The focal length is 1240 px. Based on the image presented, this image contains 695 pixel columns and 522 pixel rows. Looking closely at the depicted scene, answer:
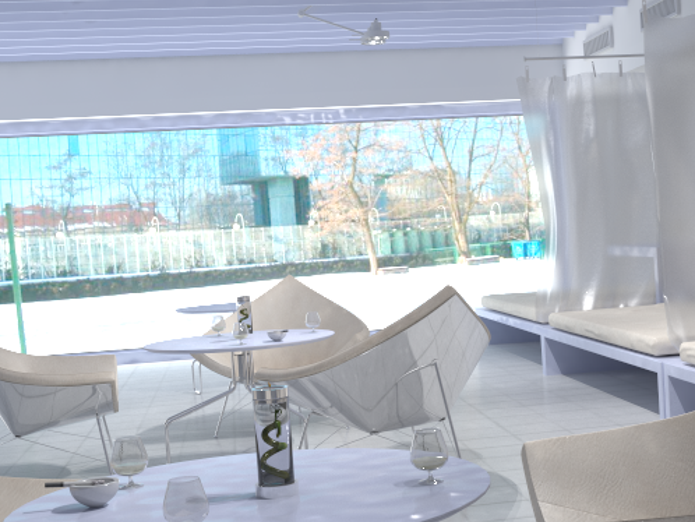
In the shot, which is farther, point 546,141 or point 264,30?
point 264,30

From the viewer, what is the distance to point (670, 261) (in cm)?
547

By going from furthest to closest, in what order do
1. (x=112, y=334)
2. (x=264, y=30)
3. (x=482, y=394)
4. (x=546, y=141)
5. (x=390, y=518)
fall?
(x=112, y=334), (x=264, y=30), (x=546, y=141), (x=482, y=394), (x=390, y=518)

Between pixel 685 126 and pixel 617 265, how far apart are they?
2.37m

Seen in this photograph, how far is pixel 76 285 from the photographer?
39.1 feet

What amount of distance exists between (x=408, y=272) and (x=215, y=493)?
10.0 m

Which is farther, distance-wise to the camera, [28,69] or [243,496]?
[28,69]

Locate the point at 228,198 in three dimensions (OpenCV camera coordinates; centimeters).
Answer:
(-112, -59, 1204)

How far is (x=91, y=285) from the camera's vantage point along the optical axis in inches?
470

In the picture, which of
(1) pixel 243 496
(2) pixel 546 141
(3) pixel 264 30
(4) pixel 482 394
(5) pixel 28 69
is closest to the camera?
(1) pixel 243 496

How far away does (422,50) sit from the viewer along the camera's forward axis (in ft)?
34.1

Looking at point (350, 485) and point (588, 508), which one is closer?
point (350, 485)

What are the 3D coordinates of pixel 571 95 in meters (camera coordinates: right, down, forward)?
(1.40, -1.03, 7.66)

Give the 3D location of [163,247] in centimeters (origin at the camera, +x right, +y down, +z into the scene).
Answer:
(-172, -12, 1199)

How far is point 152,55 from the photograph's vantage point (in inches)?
400

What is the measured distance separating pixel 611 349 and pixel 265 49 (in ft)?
16.4

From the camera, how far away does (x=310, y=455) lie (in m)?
2.50

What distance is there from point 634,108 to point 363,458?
5712 mm

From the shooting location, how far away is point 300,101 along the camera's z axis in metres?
10.3

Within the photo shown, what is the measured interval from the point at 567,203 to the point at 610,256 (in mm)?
434

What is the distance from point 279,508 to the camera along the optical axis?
2.04 metres

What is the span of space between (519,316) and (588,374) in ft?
3.21

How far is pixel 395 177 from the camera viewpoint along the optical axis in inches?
479
